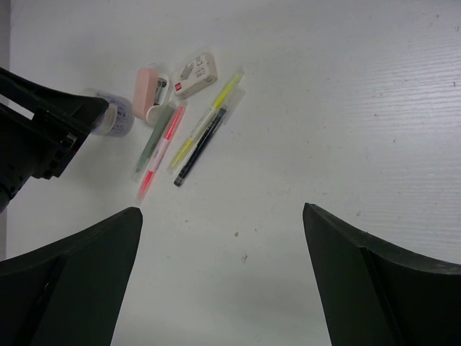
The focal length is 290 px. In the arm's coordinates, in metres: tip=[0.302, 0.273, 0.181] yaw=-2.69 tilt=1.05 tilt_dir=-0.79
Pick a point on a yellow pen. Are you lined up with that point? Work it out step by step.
Yellow pen: at (199, 129)
Spot straight below the gripper: (304, 205)
Offset right in the image ≈ -0.121 m
Offset up in the image ≈ 0.091 m
Image right, in the arm's axes = (cos(yaw), sin(yaw)) = (cos(-2.69), sin(-2.69)) = (-0.900, -0.436)
Image up, in the arm's axes = (-sin(yaw), cos(yaw)) = (0.436, -0.900)
Move = offset right × image right + offset up × image up = -0.121 × (-0.900, -0.436) + 0.091 × (0.436, -0.900) = (0.149, -0.029) m
Target = tip + move = (0.302, 0.273) + (0.149, -0.029) = (0.451, 0.244) m
Distance to move = √(0.149² + (-0.029)²) = 0.152 m
Lined up (within 0.02 m)? 0.152 ≥ 0.02, so no
